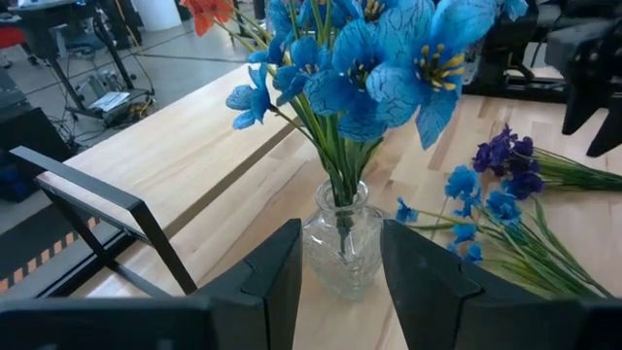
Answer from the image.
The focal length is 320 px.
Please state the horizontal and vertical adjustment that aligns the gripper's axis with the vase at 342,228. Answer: Right: 13 millimetres, down: 73 millimetres.
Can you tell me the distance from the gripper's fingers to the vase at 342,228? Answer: About 154 millimetres.
